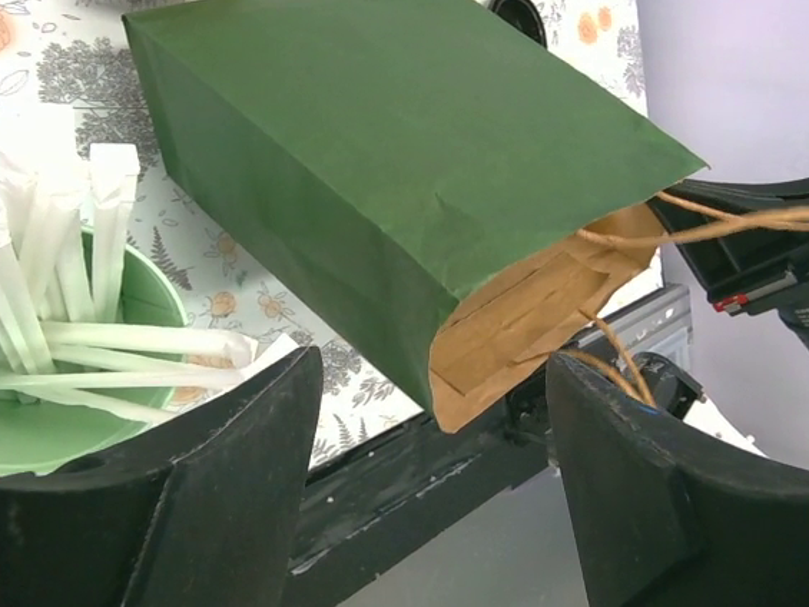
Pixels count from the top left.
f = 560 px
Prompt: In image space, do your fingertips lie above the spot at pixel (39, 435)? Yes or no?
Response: Yes

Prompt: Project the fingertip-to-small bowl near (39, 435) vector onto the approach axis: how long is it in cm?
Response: About 3.4 centimeters

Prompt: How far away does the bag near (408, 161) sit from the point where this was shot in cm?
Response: About 25.9 centimeters

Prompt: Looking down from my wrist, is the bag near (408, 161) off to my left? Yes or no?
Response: Yes

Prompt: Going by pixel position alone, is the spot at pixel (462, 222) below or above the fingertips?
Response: Above

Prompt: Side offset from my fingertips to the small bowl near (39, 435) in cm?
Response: Left 18.8 centimeters

